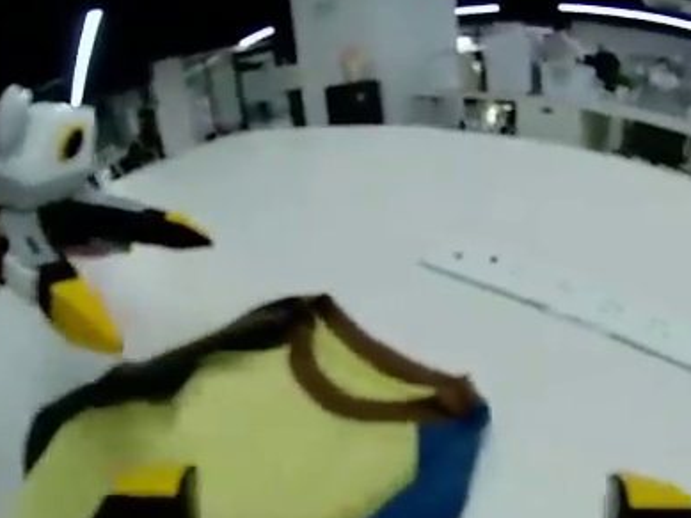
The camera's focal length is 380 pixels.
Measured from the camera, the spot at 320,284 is 0.34 metres away.
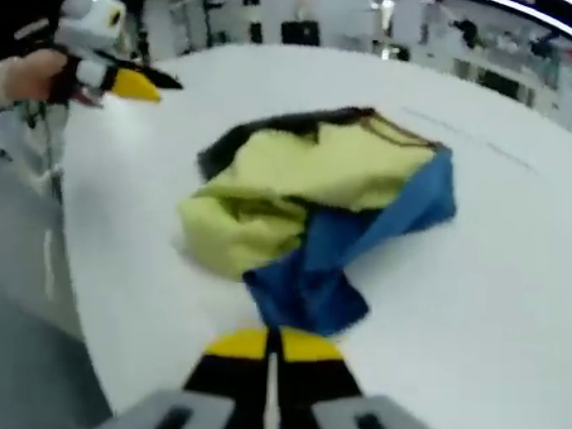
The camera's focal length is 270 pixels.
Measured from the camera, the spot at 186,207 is 0.21 metres away.
